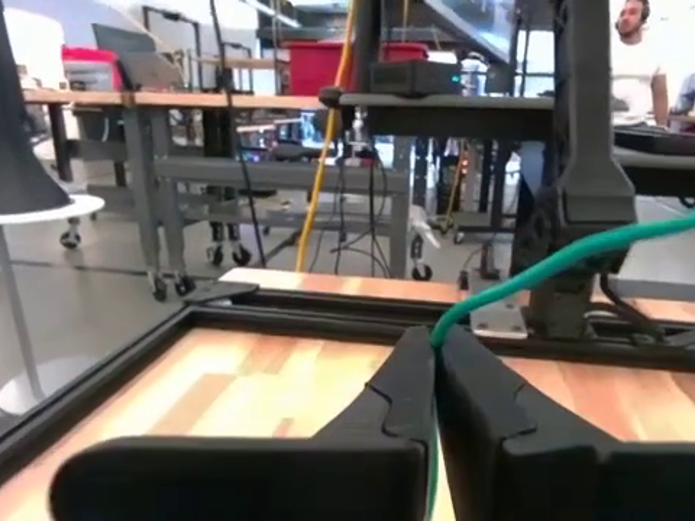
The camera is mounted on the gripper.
So is the spot at (449, 261) further from the camera than 7.2m, would you say? Yes or no? Answer: No.
Identify whichever of the spot at (177, 272) and the spot at (84, 177) lies farther from the camera. Answer: spot at (84, 177)
How far from the camera would you say the spot at (197, 157) is? Measure in m. Digits only. Answer: 2.40
Compute the depth of the spot at (565, 355) in camera coordinates. Measure in m. Digits only. Answer: 0.42
